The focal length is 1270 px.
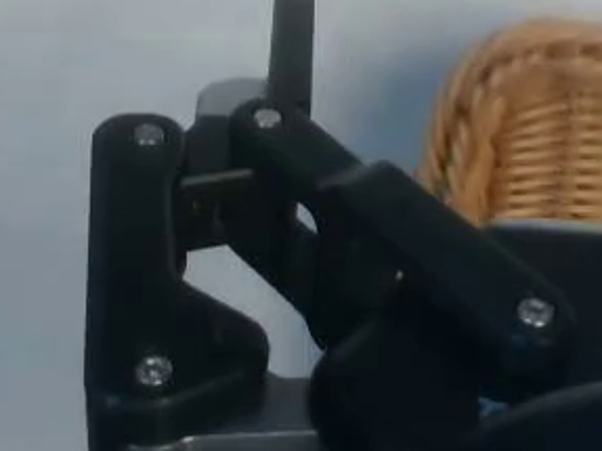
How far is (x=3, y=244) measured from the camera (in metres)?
0.461

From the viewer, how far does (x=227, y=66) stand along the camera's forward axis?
428 millimetres

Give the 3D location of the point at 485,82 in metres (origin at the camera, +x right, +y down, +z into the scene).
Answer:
(0.053, -0.041, 0.361)

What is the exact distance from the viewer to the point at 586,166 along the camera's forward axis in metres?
0.426

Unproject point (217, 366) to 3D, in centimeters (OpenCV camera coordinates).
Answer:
(-1.0, 1.6, 14.8)

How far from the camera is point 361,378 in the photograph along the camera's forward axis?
0.139 metres

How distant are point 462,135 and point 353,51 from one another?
71 millimetres

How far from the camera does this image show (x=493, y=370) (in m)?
0.136

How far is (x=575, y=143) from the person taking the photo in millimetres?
423

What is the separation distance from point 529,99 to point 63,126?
6.20 inches

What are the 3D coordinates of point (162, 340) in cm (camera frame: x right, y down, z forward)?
(-1.6, 1.3, 15.0)

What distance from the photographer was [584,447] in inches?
4.52

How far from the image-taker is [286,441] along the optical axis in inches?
5.82

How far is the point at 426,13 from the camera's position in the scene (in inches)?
16.42

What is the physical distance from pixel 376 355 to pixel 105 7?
300 millimetres
